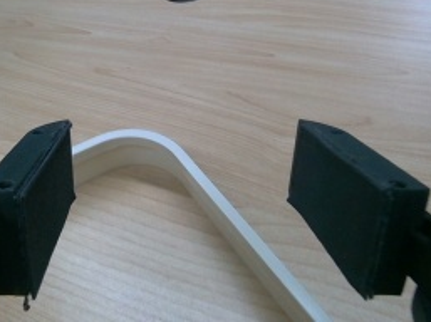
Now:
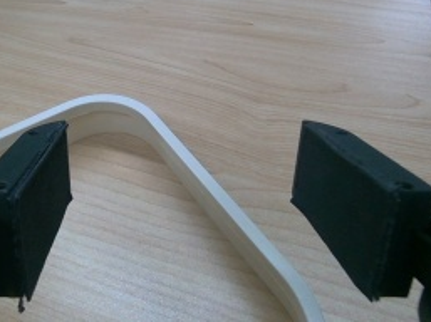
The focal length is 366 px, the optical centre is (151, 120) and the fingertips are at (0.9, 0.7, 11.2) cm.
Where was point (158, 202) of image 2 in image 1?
[185, 235]
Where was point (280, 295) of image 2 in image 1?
out of view
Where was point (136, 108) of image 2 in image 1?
[160, 139]
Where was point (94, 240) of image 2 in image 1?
[123, 274]
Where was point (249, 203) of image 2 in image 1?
[274, 239]
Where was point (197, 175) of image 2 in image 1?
[218, 205]
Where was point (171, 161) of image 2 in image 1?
[195, 192]
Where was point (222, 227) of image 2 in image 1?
[248, 262]
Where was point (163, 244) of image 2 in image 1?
[191, 278]
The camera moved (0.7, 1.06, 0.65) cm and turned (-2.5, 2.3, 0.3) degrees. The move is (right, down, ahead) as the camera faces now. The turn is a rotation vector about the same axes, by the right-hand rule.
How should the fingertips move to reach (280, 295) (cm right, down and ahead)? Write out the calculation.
Same point in image 1: out of view, so can't triangulate
Depth by eye ≈ 15.1 cm
Right of the camera = (x − centre x) × depth ÷ focal length = (280 − 151) × 15.1 ÷ 366 = 5.3 cm
Down from the camera = (y − centre y) × depth ÷ focal length = (295 − 120) × 15.1 ÷ 366 = 7.2 cm
Offset = (right, down, depth) − fingertips = (5.3, 7.2, 15.1) − (0.9, 0.7, 11.2) = (4.4, 6.5, 3.9) cm
Between the fingers? no
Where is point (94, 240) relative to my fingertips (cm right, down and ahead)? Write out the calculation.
Same point in image 1: (123, 274)
Lens distortion: small
Without the rotation = (123, 274) rotated by (2.5, -2.3, -0.3) degrees = (110, 256)
Parallax in x = 110 − 94 = 16 px
Pixels from centre = 110 − 151 = -41 px
Depth = (focal length × move right − pixels from centre × move ahead) ÷ parallax = (366 × 0.7 − (-41) × 0.65) ÷ 16 = (256.2 − (-26.65)) ÷ 16 = 282.85 ÷ 16 = 17.7 cm
Right of the camera = (x − centre x) × depth ÷ focal length = (94 − 151) × 17.7 ÷ 366 = -2.8 cm
Down from the camera = (y − centre y) × depth ÷ focal length = (240 − 120) × 17.7 ÷ 366 = 5.8 cm
Offset = (right, down, depth) − fingertips = (-2.8, 5.8, 17.7) − (0.9, 0.7, 11.2) = (-3.7, 5.1, 6.5) cm
Between the fingers? no
